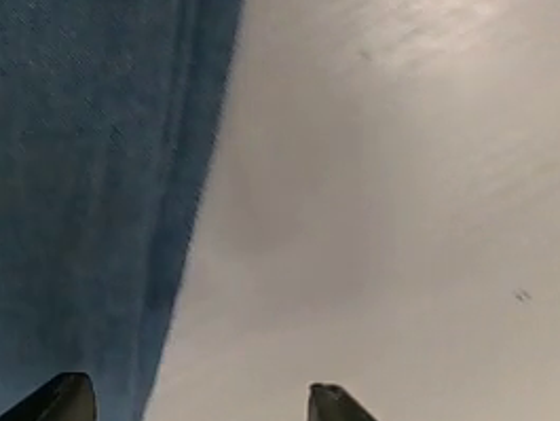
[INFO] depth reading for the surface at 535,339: 8.0 inches
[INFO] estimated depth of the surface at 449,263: 7.3 inches
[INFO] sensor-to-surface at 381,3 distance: 5.9 inches
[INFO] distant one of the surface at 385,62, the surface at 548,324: The surface at 548,324
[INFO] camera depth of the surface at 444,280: 7.3 inches
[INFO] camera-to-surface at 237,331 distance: 7.0 inches
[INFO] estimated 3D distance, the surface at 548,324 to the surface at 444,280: 1.4 inches
